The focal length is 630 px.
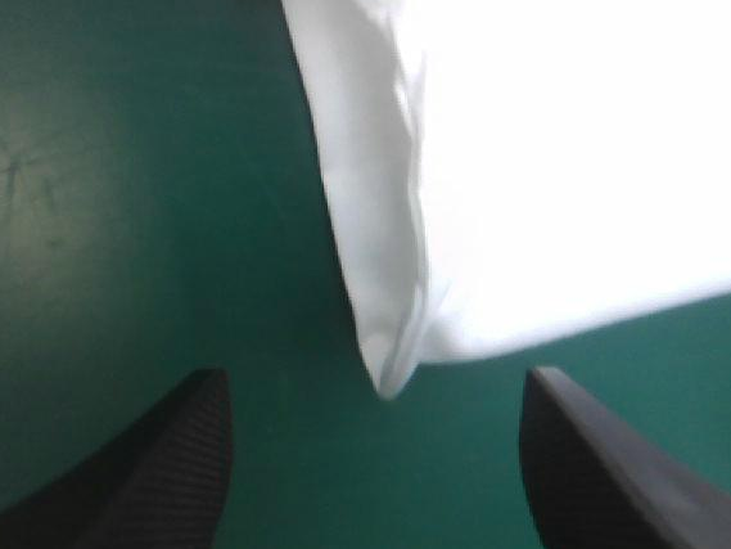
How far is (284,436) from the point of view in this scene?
0.174 metres

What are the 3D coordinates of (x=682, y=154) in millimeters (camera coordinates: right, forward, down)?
(82, 163, -31)

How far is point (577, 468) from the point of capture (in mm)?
94

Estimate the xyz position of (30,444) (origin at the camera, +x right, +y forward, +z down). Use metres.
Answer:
(-0.084, 0.165, 0.042)

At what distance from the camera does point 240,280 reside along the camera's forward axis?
0.524 feet

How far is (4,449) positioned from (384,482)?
0.323 feet

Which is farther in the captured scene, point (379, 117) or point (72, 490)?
point (379, 117)

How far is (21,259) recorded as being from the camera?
0.152 meters

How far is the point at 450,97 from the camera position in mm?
150

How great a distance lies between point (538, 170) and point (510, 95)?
0.020m

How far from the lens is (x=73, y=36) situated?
5.43 inches

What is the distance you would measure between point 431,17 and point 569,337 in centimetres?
9.2

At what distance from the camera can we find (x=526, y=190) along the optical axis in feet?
0.522

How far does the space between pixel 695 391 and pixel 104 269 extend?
162mm

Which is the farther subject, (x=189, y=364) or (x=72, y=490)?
(x=189, y=364)

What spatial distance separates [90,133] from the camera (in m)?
0.144

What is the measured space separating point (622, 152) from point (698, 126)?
0.071ft

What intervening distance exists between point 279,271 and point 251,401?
0.119 ft

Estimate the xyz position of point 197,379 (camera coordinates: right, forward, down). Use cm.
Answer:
(-2.9, 11.1, 1.8)

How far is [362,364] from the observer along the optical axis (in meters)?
0.171

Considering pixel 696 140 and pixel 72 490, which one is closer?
pixel 72 490
